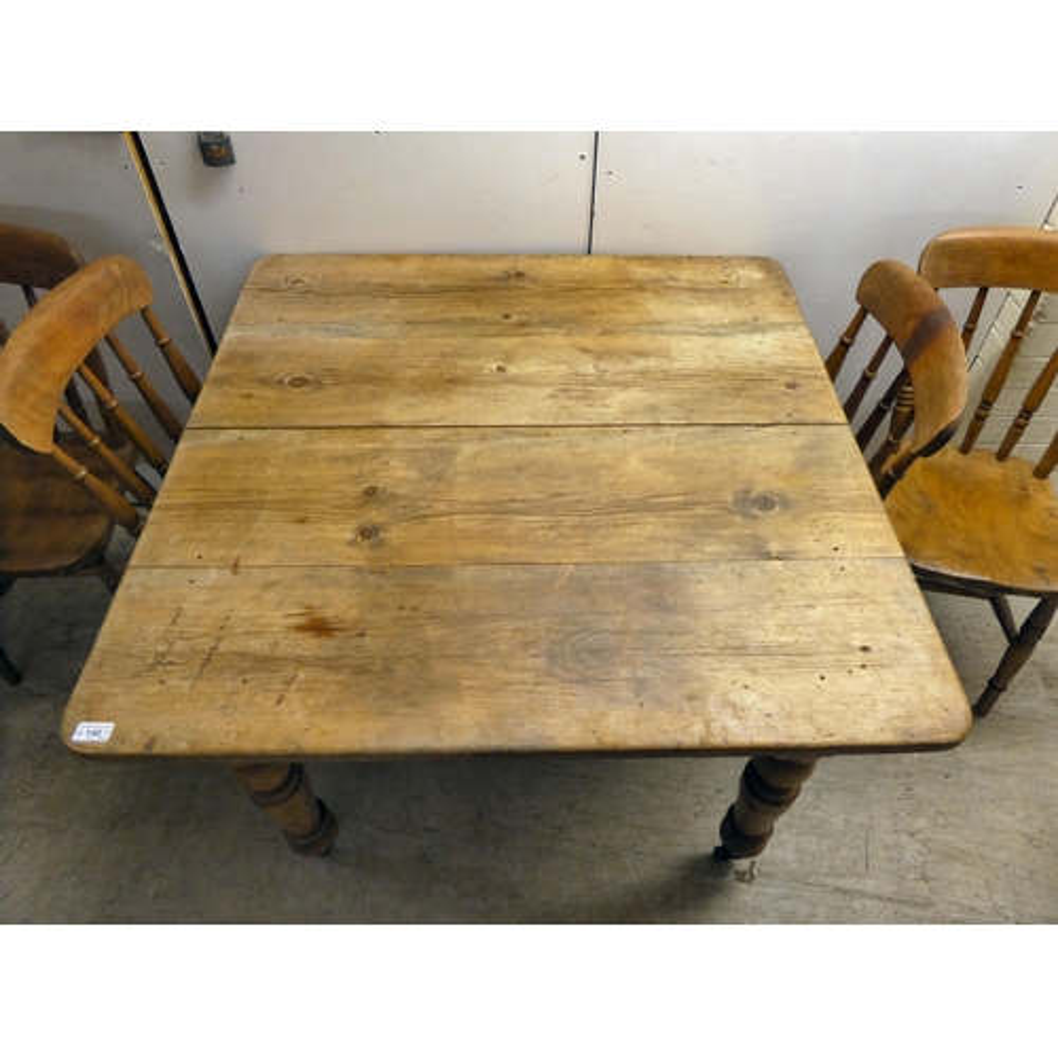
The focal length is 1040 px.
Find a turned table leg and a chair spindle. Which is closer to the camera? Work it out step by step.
Turned table leg: pixel (290, 805), depth ≈ 164.8 cm
Chair spindle: pixel (999, 375), depth ≈ 194.6 cm
Compare the depths: 164.8 < 194.6
Closer: turned table leg
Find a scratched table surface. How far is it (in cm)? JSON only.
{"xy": [515, 527], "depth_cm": 149.4}
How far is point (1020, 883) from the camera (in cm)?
189.6
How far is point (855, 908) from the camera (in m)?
1.867
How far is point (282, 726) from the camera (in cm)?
130.8
